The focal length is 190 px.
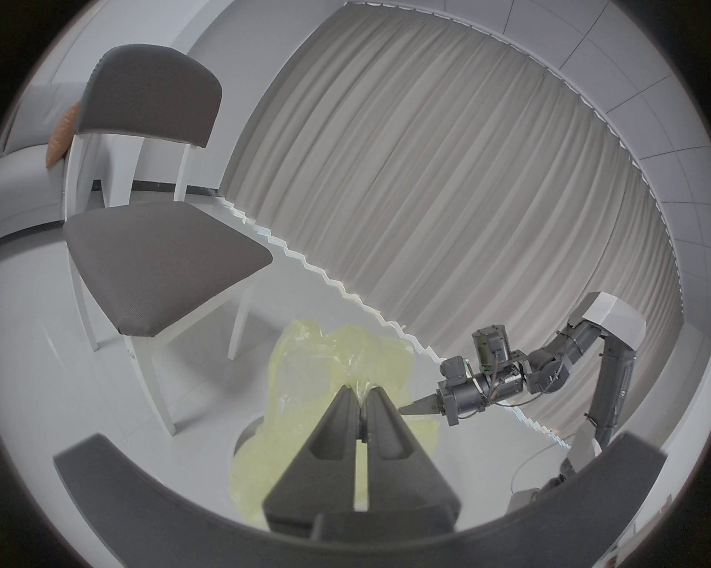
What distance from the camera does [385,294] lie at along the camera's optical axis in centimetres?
148.3

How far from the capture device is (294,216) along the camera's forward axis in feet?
5.218

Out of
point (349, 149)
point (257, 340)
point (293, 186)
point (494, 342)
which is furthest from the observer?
point (293, 186)

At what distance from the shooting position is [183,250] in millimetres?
270

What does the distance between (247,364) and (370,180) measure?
4.666ft

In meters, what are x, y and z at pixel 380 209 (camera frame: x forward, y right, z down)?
(1.372, 0.178, -0.570)

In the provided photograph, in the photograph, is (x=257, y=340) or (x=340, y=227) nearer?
(x=257, y=340)

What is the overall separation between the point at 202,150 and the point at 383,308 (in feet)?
7.213

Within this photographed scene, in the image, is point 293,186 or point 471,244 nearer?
point 471,244

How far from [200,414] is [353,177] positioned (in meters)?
1.581

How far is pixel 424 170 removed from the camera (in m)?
1.181

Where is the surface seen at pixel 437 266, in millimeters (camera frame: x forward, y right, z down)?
(1347, 596, -136)

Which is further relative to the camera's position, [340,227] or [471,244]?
[340,227]

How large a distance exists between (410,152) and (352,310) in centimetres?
124.8

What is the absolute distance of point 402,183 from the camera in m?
1.301

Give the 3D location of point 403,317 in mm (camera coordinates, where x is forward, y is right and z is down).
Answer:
(1507, 382, 260)

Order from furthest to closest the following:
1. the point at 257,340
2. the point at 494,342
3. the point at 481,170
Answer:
the point at 481,170 > the point at 257,340 > the point at 494,342

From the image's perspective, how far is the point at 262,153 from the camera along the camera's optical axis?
1.480m

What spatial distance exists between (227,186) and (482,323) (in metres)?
2.743

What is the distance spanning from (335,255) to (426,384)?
116.6 centimetres

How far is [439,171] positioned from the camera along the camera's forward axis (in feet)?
3.915

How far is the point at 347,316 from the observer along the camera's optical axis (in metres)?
1.307

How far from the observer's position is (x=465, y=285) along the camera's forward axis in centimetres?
127.5
